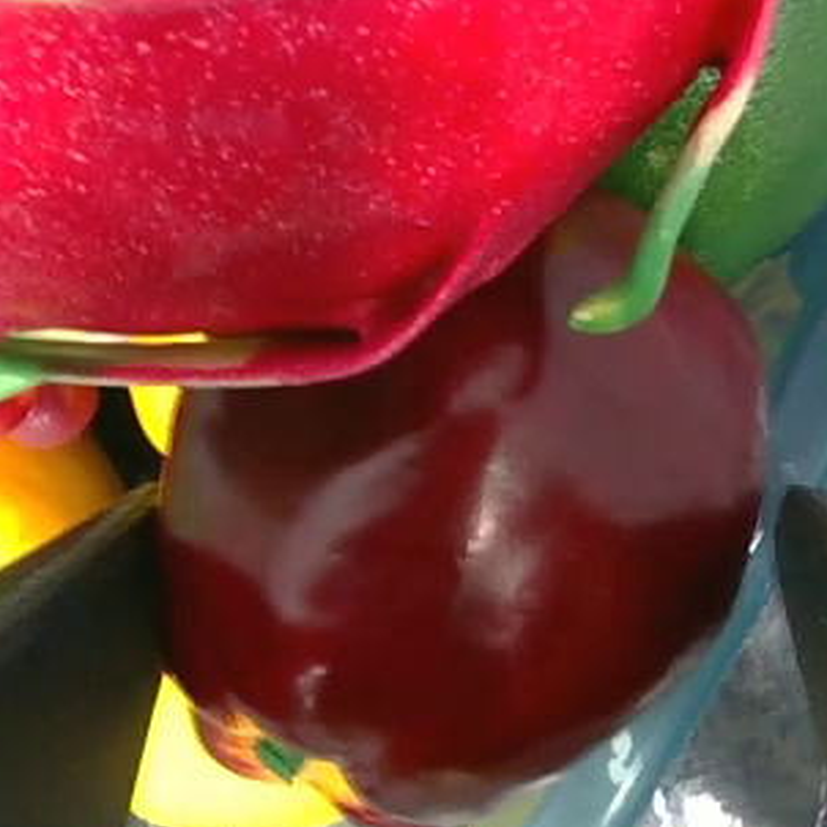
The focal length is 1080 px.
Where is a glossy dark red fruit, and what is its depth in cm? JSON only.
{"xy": [444, 557], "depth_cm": 11.1}
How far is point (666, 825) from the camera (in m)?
0.239
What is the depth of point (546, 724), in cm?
11.7
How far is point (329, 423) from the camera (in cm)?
11.2
